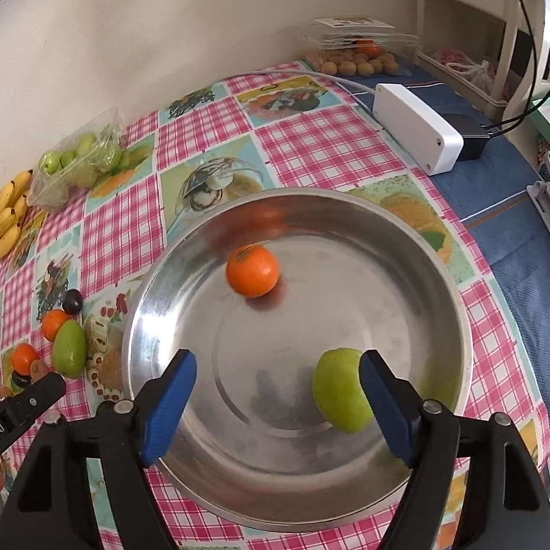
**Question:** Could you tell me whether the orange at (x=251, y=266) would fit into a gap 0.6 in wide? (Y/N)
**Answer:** N

